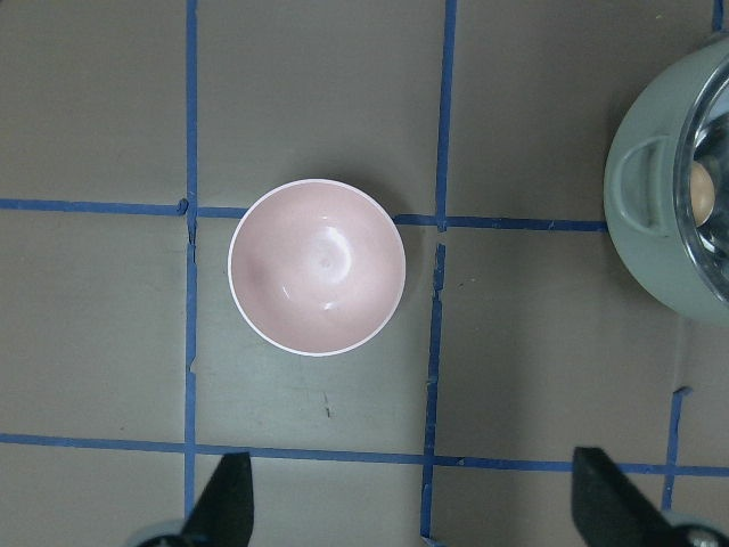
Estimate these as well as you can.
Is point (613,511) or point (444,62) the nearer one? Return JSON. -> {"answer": "point (613,511)"}
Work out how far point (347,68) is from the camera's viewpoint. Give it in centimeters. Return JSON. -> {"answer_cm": 49.1}
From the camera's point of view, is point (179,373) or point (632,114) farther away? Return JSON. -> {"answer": "point (179,373)"}
